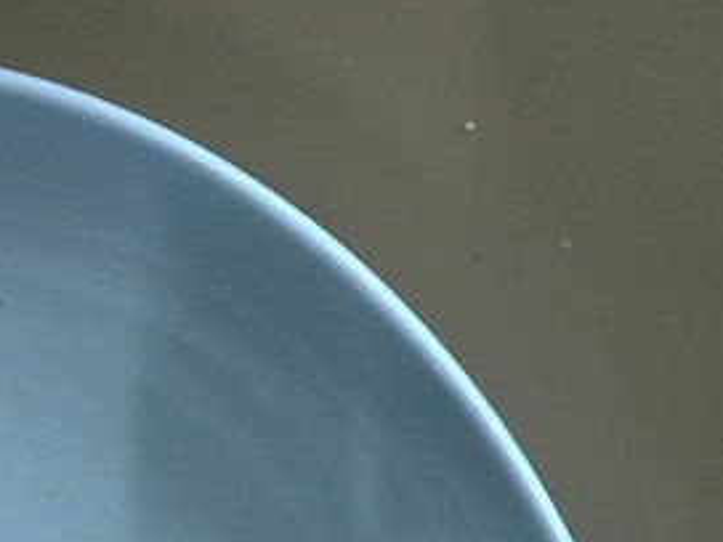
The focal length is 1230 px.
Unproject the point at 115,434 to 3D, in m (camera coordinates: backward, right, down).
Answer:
(-0.192, -0.036, 0.024)

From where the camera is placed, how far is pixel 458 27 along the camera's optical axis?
18.0 centimetres

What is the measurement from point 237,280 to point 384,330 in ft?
0.077

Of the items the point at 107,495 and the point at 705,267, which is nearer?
the point at 705,267

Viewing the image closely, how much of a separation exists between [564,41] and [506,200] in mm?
25

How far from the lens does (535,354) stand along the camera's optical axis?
18.1cm

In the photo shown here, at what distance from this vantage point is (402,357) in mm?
167

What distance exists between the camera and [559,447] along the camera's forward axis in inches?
7.12

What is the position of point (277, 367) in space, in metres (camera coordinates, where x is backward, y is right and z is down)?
(-0.179, -0.012, 0.014)

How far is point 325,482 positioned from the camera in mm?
181

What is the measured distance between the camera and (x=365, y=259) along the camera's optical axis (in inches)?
7.34

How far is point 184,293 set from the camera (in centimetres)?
18.2

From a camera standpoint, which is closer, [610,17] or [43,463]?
[610,17]

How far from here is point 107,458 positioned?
19.3 cm

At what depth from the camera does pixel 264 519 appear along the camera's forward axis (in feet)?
0.611

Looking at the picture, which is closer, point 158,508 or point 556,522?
point 556,522

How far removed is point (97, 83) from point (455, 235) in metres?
0.061

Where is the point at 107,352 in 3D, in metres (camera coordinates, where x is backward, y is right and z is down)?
(-0.190, -0.037, 0.012)

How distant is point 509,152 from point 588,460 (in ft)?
0.153
